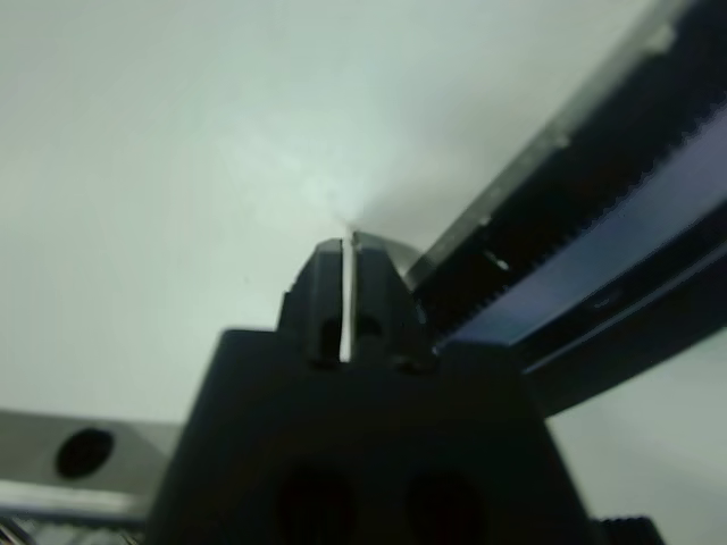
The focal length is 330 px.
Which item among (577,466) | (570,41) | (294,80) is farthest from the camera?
(577,466)

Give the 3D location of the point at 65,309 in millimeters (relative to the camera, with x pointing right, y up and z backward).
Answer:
(-188, -23, -222)

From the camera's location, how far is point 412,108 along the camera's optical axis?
0.10 m

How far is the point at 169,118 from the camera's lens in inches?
5.04

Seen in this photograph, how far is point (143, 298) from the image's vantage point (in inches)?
7.43

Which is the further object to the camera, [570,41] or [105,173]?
[105,173]

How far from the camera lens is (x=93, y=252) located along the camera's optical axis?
0.18 m

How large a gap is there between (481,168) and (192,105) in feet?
0.34

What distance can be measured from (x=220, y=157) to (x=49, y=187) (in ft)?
0.36

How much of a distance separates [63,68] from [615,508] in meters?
0.32

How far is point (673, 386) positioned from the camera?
11.7 centimetres

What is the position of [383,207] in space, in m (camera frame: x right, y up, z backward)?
(0.013, 0.024, -0.118)

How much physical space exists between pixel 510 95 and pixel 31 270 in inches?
11.05

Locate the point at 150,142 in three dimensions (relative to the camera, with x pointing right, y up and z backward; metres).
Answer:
(-0.080, 0.054, -0.136)

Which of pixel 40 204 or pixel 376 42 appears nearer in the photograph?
pixel 376 42

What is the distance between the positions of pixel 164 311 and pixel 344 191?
5.26 inches

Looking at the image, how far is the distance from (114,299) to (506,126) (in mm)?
218

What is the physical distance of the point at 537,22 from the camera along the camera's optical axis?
0.08 m

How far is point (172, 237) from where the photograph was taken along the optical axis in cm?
15.8

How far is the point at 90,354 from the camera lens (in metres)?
0.24

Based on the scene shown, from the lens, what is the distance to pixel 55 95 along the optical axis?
139mm

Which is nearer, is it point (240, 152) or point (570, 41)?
point (570, 41)

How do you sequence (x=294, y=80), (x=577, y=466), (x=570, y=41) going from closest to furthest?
1. (x=570, y=41)
2. (x=294, y=80)
3. (x=577, y=466)
